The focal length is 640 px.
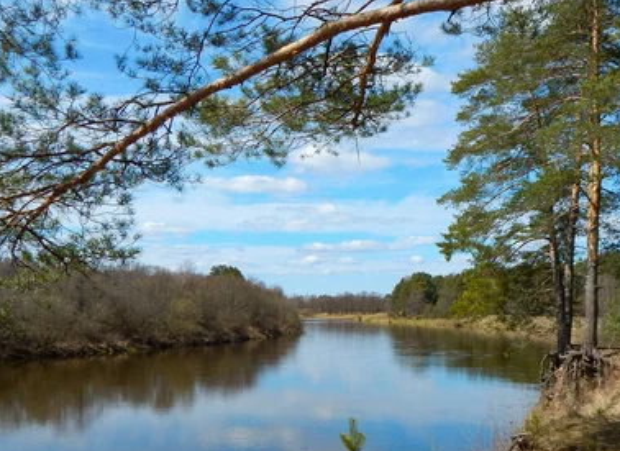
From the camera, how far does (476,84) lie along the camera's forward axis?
13823 millimetres

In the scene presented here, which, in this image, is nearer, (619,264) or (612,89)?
(612,89)

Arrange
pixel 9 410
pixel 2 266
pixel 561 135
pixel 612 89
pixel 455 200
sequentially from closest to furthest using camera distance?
pixel 2 266, pixel 612 89, pixel 561 135, pixel 455 200, pixel 9 410

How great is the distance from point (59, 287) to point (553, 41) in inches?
402

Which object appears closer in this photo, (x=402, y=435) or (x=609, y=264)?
(x=402, y=435)

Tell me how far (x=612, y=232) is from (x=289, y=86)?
37.7 feet

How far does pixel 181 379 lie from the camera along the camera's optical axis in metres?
26.6

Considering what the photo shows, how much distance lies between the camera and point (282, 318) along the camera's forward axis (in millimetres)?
62652

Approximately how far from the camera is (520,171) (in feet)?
43.7

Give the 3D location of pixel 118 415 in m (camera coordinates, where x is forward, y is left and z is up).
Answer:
(18.36, 5.44, -5.48)

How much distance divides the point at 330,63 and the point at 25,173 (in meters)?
2.18

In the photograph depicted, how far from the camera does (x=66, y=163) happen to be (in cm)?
451

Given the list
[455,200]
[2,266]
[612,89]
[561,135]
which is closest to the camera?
[2,266]

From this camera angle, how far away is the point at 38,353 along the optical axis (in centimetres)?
3462

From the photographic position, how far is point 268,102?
477 centimetres

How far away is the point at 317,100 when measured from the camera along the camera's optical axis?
4.78 meters

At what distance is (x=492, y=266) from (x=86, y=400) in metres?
14.1

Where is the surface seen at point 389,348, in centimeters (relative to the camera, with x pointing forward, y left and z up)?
(4111, -525, -809)

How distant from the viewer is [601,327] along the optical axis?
2429 cm

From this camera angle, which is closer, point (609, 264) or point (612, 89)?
point (612, 89)

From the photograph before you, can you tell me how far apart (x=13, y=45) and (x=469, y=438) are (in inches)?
427

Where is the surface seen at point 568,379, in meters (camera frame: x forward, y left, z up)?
(10.83, -4.59, -2.73)

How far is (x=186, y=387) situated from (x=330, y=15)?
2157cm
